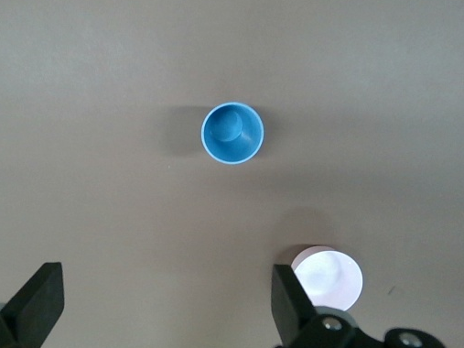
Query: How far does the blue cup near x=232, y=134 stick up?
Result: Around 0.076 m
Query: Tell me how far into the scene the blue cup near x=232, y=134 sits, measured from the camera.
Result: Around 0.572 m
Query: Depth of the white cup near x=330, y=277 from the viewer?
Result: Around 0.609 m
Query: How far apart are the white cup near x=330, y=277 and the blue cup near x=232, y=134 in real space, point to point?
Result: Around 0.304 m
